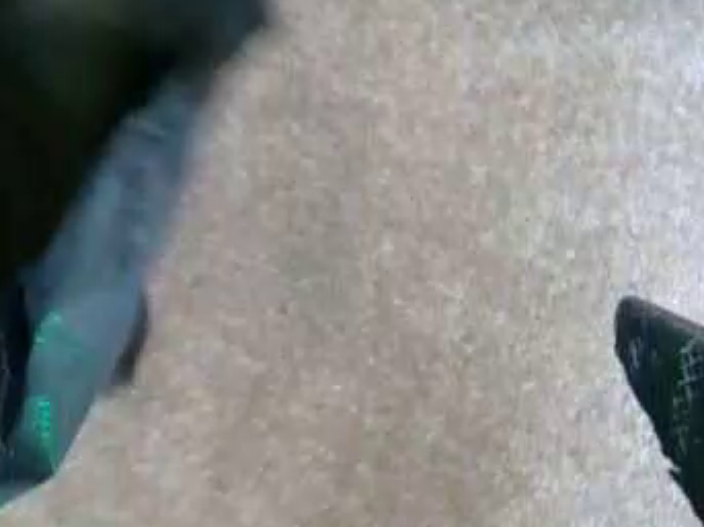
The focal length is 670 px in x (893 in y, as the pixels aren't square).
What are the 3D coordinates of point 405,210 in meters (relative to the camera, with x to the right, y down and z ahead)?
(0.028, -0.023, 0.403)

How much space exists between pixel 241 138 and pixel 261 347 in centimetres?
10.1

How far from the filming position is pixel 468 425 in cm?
36.6

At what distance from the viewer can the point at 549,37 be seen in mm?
460

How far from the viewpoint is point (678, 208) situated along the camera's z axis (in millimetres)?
432

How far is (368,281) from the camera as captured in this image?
384 mm

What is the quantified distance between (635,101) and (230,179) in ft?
0.844

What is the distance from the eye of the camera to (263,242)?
0.380m

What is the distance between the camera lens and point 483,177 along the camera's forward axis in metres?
0.419

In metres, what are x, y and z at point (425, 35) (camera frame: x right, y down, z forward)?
(0.044, -0.110, 0.445)

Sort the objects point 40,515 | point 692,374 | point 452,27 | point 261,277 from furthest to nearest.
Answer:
point 452,27, point 261,277, point 40,515, point 692,374

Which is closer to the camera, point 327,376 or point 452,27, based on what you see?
point 327,376

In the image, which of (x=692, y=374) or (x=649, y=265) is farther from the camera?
(x=649, y=265)

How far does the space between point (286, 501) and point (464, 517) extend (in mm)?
91

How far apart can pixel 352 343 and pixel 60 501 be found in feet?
0.544

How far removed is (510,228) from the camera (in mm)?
410

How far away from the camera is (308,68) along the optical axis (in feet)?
1.389

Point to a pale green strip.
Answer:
(74,372)
